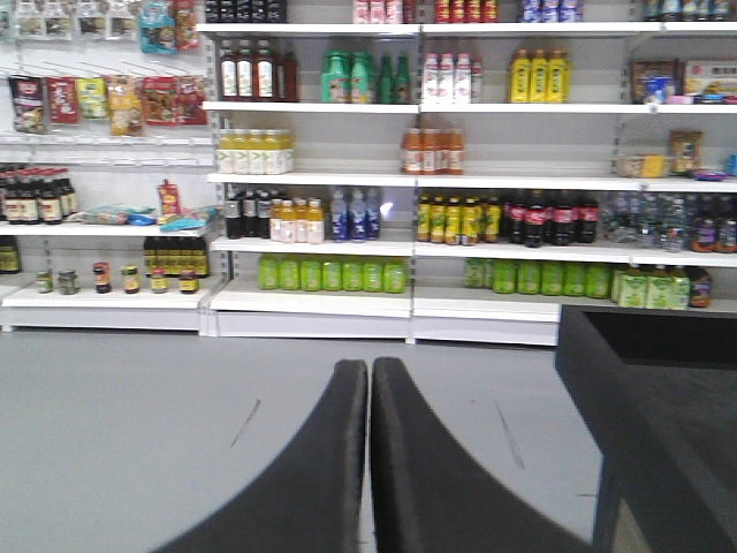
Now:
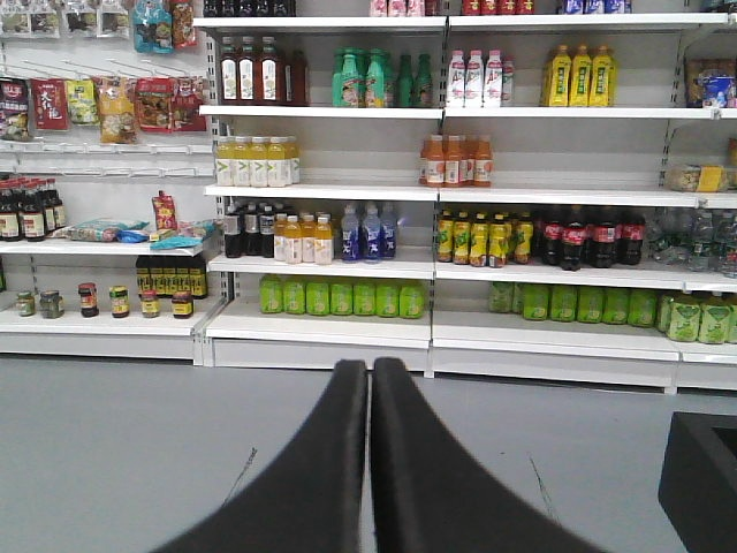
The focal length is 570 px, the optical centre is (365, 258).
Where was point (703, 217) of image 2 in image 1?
[648, 200]
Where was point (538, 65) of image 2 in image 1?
[502, 66]
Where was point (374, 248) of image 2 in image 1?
[360, 229]
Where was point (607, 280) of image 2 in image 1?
[565, 255]
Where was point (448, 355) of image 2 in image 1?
[427, 323]
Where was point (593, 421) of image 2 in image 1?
[551, 375]
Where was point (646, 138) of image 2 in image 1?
[598, 131]
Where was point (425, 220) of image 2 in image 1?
[405, 205]
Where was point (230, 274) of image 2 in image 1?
[231, 255]
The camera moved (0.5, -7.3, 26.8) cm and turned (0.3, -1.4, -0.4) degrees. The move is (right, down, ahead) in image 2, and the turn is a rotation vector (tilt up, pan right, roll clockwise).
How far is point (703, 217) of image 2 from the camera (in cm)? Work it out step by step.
Match in image 1: (648, 200)
Lens distortion: small
With the camera's turn undone = (648, 200) rotated by (-0.3, 1.4, 0.4) degrees = (666, 204)
Disparity in x = 666 − 703 = -37 px
Pixels from centre = 666 − 365 = 301 px
Depth = (focal length × move right − pixels from centre × move ahead) / disparity = (570 × 0.5 − 301 × 26.8) / (-37) = (285 − 8066.8) / (-37) = -7781.8 / (-37) = 210.3 cm
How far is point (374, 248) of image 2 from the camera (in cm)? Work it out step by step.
Match in image 1: (360, 229)
Lens distortion: small
With the camera's turn undone = (360, 229) rotated by (-0.3, 1.4, 0.4) degrees = (374, 232)
Disparity in y = 232 − 248 = -16 px
Pixels from centre = 232 − 258 = -26 px
Depth = (focal length × move down − pixels from centre × move ahead) / disparity = (570 × (-7.3) − (-26) × 26.8) / (-16) = (-4161 − (-696.8)) / (-16) = -3464.2 / (-16) = 216.5 cm
